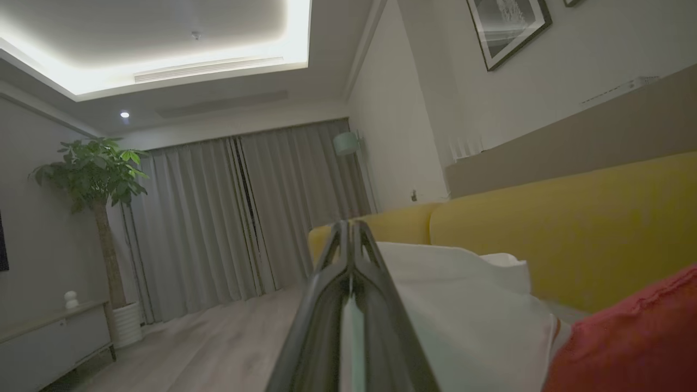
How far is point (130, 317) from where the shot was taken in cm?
234.8

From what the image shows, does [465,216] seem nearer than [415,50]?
Yes

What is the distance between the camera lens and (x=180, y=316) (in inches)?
120.92

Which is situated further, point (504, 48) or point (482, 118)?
point (482, 118)

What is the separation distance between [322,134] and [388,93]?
1.481m

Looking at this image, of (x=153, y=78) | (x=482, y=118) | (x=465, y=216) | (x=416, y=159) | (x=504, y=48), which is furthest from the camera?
(x=153, y=78)

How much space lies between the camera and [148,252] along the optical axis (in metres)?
3.071

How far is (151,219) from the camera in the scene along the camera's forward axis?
10.205 ft

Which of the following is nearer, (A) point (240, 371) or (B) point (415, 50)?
(A) point (240, 371)

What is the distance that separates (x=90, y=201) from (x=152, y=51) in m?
1.459

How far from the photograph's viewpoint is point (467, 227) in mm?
1141

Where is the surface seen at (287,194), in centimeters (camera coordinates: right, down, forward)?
(-78.7, -17.3, 343.7)

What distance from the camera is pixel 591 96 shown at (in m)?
1.060

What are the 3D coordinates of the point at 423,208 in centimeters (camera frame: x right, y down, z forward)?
(46.2, 0.8, 162.7)

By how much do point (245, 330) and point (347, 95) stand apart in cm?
288.2

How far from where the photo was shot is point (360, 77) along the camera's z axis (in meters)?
2.871

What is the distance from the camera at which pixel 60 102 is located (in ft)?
7.523

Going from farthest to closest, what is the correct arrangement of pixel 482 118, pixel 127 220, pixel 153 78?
1. pixel 127 220
2. pixel 153 78
3. pixel 482 118

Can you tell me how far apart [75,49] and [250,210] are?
209.1cm

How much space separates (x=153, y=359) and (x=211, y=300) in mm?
1268

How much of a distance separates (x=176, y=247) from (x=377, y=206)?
2466 mm

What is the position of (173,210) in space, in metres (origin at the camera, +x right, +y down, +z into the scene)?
(-2.099, 0.036, 3.168)

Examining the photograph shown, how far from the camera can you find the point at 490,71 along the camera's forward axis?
1.519 metres
